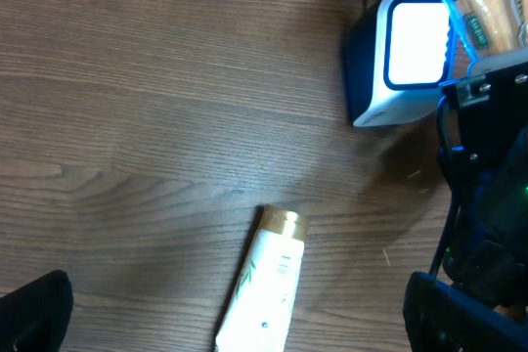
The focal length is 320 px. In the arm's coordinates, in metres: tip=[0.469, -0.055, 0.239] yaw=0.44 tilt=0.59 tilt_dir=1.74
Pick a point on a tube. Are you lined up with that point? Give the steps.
Tube: pixel (253, 331)
Where the gripper would land: (192, 232)
Error right in the picture ~ 0.057 m
Error up in the picture ~ -0.090 m
Picture right, in the arm's axes = (cos(yaw), sin(yaw)) = (cos(0.44), sin(0.44)) = (0.905, 0.426)
Picture up, in the arm's axes = (-sin(yaw), cos(yaw)) = (-0.426, 0.905)
Move = error right * picture right + error up * picture up = 0.057 * (0.905, 0.426) + (-0.090) * (-0.426, 0.905) = (0.090, -0.057) m
New position = tip + move = (0.469, -0.055) + (0.090, -0.057) = (0.559, -0.112) m
Length of the move = sqrt(0.090**2 + (-0.057)**2) = 0.107 m
Lined up (within 0.02 m)? 0.107 >= 0.02, so no
